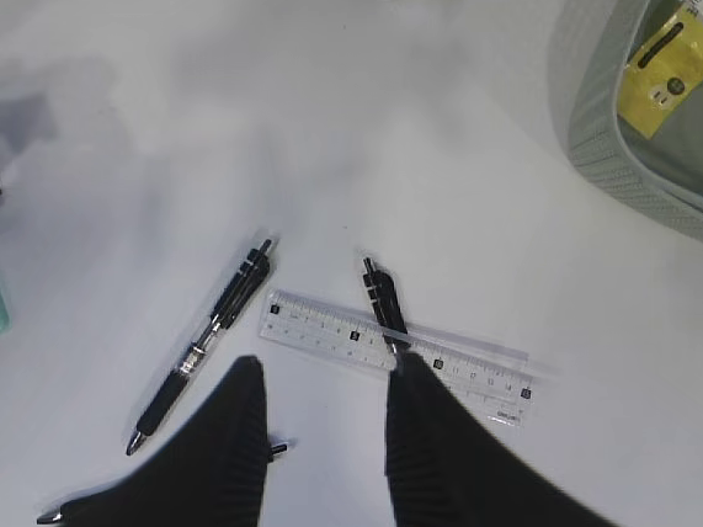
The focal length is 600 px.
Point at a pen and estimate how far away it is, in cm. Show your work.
Pixel: (255, 267)
Edges: (130, 455), (271, 243)
Size in the image = sqrt((271 - 130)^2 + (455 - 243)^2) = 255 px
Real size: about 14.8 cm
Distance from the camera = focal length * real size / size in the image = 600 * 14.8 / 255 = 34.8 cm
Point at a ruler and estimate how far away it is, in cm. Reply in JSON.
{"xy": [488, 376], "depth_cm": 35.3}
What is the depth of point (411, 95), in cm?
36.2
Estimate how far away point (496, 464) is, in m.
0.08
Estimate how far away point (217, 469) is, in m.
0.08
